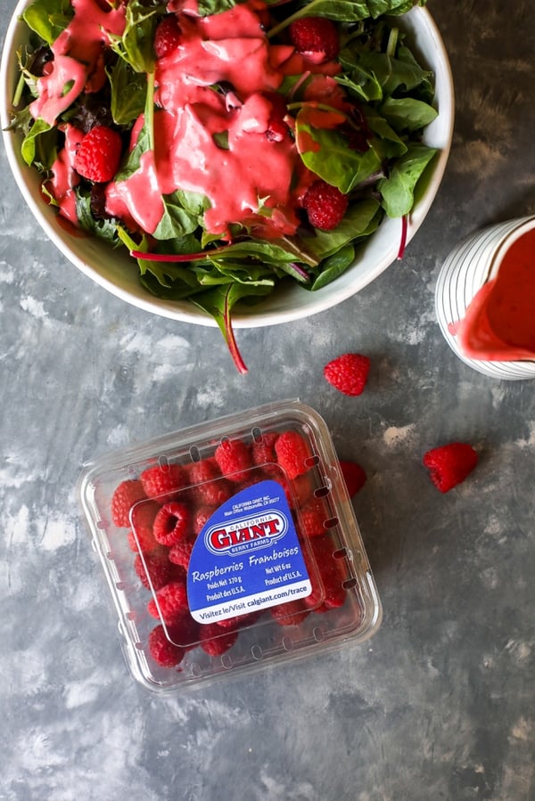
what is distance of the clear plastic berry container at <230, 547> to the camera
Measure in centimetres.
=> 52.6
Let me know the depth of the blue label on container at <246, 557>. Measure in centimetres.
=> 52.6
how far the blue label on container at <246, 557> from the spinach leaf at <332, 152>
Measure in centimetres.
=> 18.8
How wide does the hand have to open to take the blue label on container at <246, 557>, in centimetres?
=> 5.7
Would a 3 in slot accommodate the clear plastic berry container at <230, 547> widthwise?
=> No
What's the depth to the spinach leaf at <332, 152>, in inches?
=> 18.1
